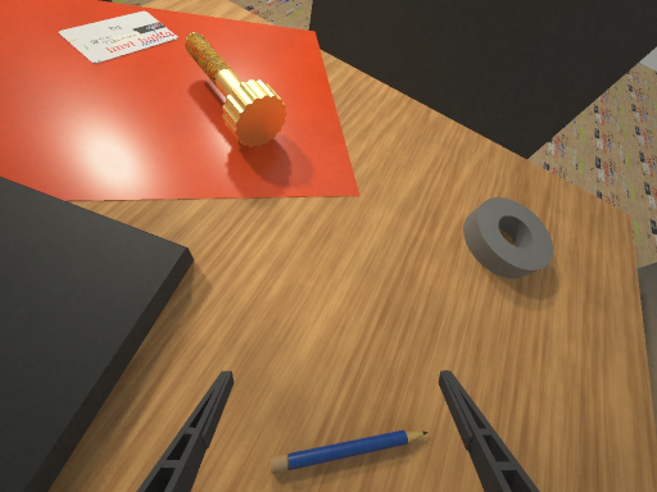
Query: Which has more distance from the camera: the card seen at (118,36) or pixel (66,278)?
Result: the card seen at (118,36)
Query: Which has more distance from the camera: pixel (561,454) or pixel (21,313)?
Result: pixel (561,454)
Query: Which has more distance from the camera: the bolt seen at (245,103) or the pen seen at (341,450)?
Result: the bolt
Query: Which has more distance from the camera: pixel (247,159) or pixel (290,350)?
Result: pixel (247,159)
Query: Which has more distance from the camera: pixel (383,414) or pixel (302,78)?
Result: pixel (302,78)
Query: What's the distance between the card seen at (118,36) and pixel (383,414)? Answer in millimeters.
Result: 397 millimeters
